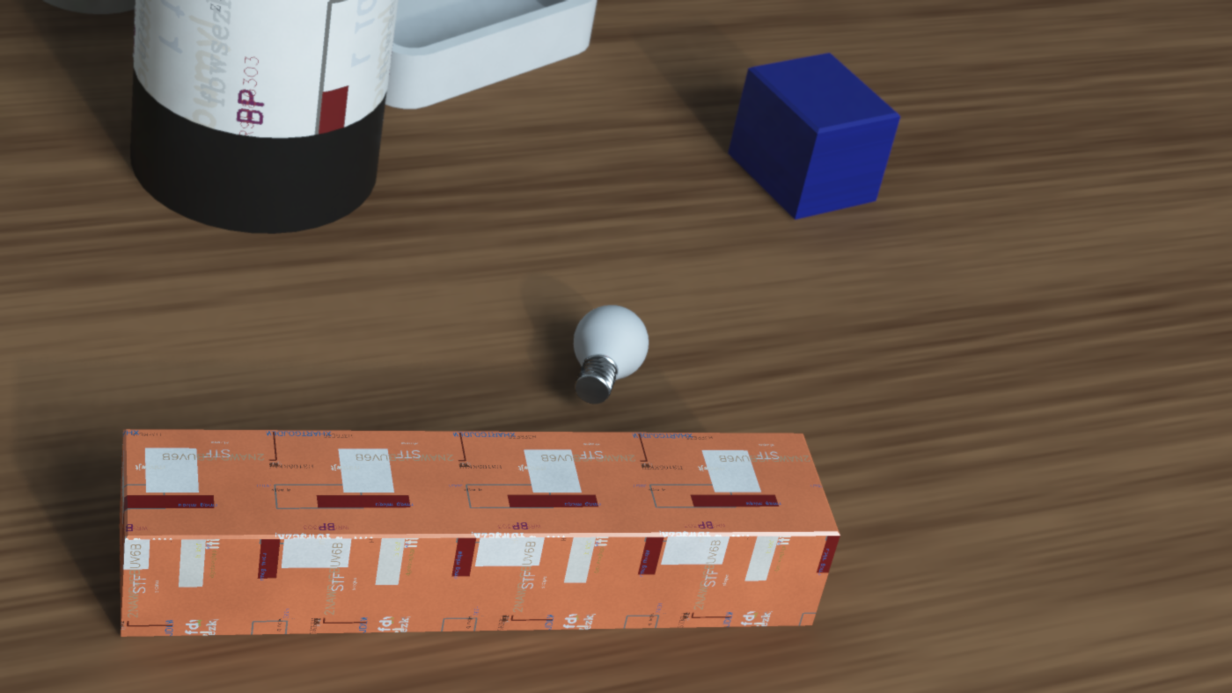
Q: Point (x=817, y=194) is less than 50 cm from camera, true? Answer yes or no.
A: No
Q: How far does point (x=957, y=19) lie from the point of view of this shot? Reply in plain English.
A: The estimated depth of point (x=957, y=19) from the camera is 96.9 cm.
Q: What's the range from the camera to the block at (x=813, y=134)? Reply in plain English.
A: The distance from the camera to the block at (x=813, y=134) is 80.2 cm.
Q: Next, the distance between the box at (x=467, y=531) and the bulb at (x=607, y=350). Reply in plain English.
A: The Euclidean distance from the box at (x=467, y=531) to the bulb at (x=607, y=350) measures 12.2 cm.
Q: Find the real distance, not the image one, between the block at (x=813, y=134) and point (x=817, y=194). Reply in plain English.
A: The vector from the block at (x=813, y=134) to point (x=817, y=194) has a length of 2.8 cm.
